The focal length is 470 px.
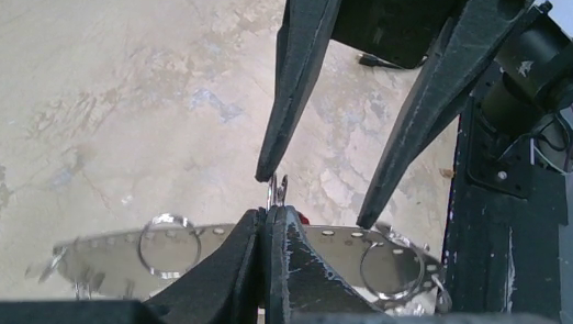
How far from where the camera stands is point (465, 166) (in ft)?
1.656

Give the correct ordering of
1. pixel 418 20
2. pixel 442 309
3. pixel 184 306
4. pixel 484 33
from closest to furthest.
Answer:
pixel 184 306
pixel 484 33
pixel 418 20
pixel 442 309

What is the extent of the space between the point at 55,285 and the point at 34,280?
0.055 ft

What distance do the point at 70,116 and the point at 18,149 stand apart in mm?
56

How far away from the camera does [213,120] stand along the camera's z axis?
0.494 meters

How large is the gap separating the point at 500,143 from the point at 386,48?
380mm

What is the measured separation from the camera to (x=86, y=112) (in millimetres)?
475

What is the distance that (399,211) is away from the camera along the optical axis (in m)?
0.471

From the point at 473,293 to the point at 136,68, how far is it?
411mm

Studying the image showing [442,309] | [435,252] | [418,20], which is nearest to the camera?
[418,20]

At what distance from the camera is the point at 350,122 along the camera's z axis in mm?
522

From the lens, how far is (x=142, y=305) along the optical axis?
0.038 meters

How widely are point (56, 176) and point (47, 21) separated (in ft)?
0.691

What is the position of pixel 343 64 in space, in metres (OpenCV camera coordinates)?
(0.069, -0.120, 0.569)

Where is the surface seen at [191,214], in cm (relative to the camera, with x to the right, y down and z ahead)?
(-8.6, 4.7, 43.4)

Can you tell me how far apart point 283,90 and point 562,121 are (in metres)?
0.515

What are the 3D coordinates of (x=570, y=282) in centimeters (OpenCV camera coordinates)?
(27.1, 11.5, 44.7)

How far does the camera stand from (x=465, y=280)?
0.438 m

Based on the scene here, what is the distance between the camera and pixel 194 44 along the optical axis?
0.549 metres

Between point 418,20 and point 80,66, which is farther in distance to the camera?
point 80,66

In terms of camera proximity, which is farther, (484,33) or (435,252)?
(435,252)

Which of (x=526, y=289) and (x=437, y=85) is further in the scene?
(x=526, y=289)

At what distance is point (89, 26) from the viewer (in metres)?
0.538
